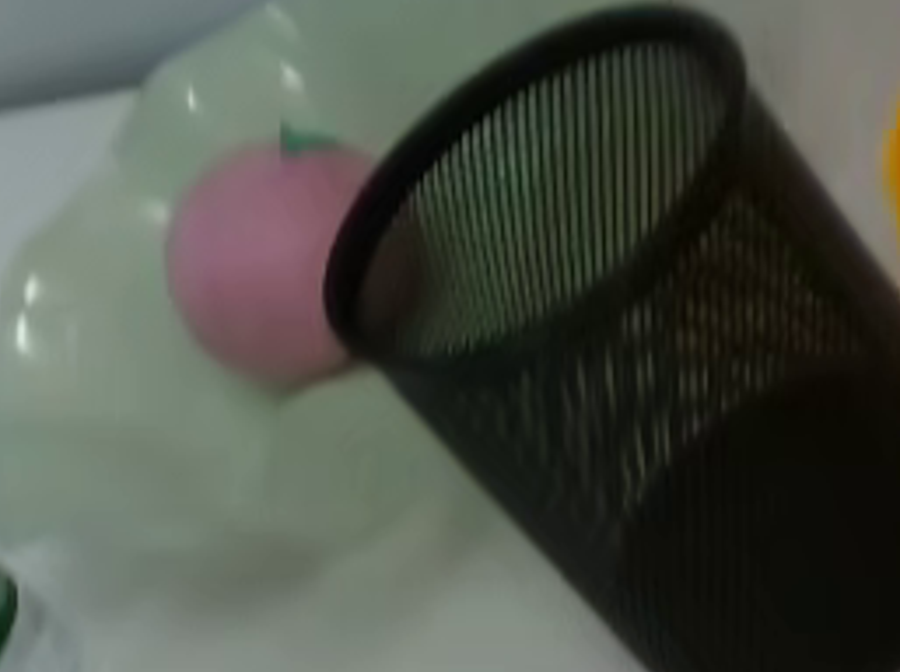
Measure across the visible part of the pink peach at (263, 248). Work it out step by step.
Physical size: about 6.0 cm
Opposite edges: (249, 380), (275, 147)
Apparent size = sqrt((275 - 249)^2 + (380 - 147)^2) = 234 px
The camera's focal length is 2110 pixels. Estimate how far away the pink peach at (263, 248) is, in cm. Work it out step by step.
Distance from the camera = focal length * physical size / apparent size = 2110 * 6.0 / 234 = 54.1 cm
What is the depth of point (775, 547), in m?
0.359
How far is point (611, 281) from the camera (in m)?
0.325
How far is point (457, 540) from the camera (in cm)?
47.9
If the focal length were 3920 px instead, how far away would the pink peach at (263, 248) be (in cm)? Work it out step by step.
Distance from the camera = focal length * physical size / apparent size = 3920 * 6.0 / 234 = 100.5 cm
